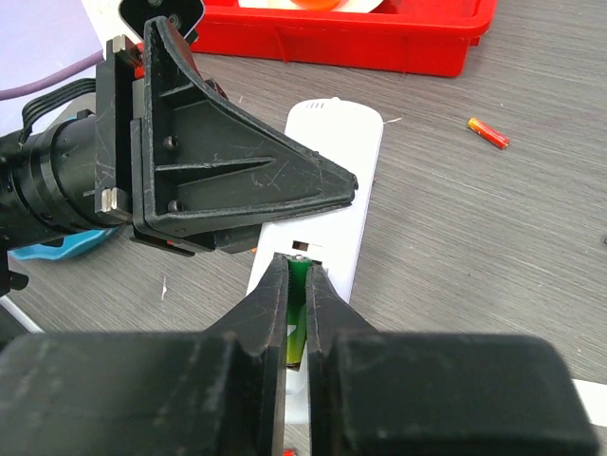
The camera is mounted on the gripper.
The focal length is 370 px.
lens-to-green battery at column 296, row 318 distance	140 millimeters.
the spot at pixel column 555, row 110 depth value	363 millimeters.
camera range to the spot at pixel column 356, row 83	428 millimeters.
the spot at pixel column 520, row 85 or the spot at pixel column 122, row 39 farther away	The spot at pixel column 520, row 85.
